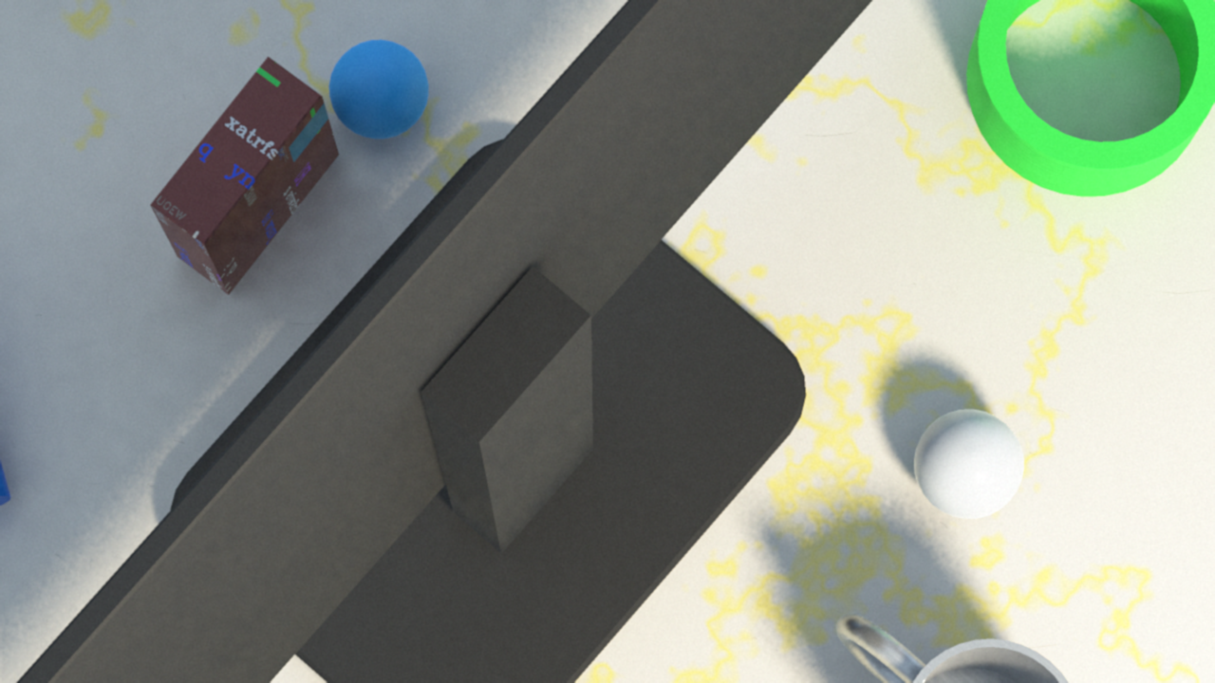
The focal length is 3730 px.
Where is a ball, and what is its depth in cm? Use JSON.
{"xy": [379, 89], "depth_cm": 147.2}
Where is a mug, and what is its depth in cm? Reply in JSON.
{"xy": [947, 665], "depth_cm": 143.1}
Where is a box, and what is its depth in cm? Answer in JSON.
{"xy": [247, 175], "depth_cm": 140.9}
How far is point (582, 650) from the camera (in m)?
1.460
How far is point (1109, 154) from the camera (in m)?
1.459
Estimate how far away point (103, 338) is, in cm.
149.3
